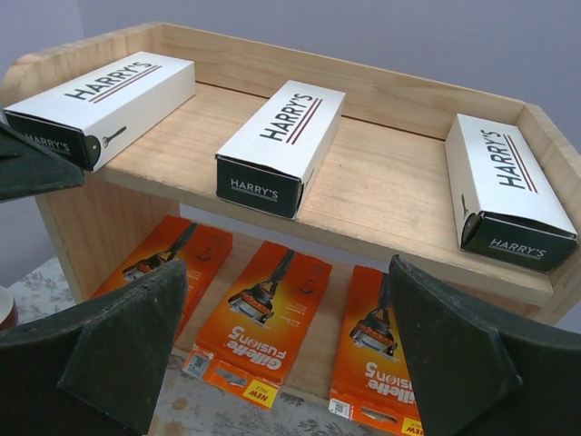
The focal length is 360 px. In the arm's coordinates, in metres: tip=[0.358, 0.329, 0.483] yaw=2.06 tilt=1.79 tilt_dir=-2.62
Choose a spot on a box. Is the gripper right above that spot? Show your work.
Box: at (513, 222)
Where the gripper would land: (287, 270)
Error right in the image: about 0.136 m
Error up in the image: about 0.061 m
Image right, in the arm's axes = (cos(yaw), sin(yaw)) = (cos(2.06), sin(2.06)) = (-0.470, 0.883)
Image up, in the arm's axes = (-sin(yaw), cos(yaw)) = (-0.883, -0.470)
Move = error right * image right + error up * image up = 0.136 * (-0.470, 0.883) + 0.061 * (-0.883, -0.470) = (-0.118, 0.091) m
Goal = tip + move = (0.358, 0.329) + (-0.118, 0.091) = (0.240, 0.420) m
Distance to move = sqrt((-0.118)^2 + 0.091^2) = 0.149 m
Lined up (within 0.02 m)? 0.149 >= 0.02, so no
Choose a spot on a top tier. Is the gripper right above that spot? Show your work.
Top tier: at (378, 203)
Where the gripper would land: (287, 270)
Error right in the image: about 0.069 m
Error up in the image: about 0.111 m
Image right, in the arm's axes = (cos(yaw), sin(yaw)) = (cos(2.06), sin(2.06)) = (-0.470, 0.883)
Image up, in the arm's axes = (-sin(yaw), cos(yaw)) = (-0.883, -0.470)
Move = error right * image right + error up * image up = 0.069 * (-0.470, 0.883) + 0.111 * (-0.883, -0.470) = (-0.130, 0.009) m
Goal = tip + move = (0.358, 0.329) + (-0.130, 0.009) = (0.228, 0.338) m
Distance to move = sqrt((-0.130)^2 + 0.009^2) = 0.130 m
Lined up (within 0.02 m)? 0.130 >= 0.02, so no
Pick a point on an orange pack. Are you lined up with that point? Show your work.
Orange pack: at (247, 345)
Where the gripper would land: (287, 270)
Error right in the image: about -0.020 m
Error up in the image: about 0.110 m, after correcting for the viewing angle (in raw pixels, the point is below the landing spot)
Image right, in the arm's axes = (cos(yaw), sin(yaw)) = (cos(2.06), sin(2.06)) = (-0.470, 0.883)
Image up, in the arm's axes = (-sin(yaw), cos(yaw)) = (-0.883, -0.470)
Move = error right * image right + error up * image up = -0.020 * (-0.470, 0.883) + 0.110 * (-0.883, -0.470) = (-0.088, -0.069) m
Goal = tip + move = (0.358, 0.329) + (-0.088, -0.069) = (0.270, 0.260) m
Distance to move = sqrt((-0.088)^2 + (-0.069)^2) = 0.112 m
Lined up (within 0.02 m)? 0.112 >= 0.02, so no
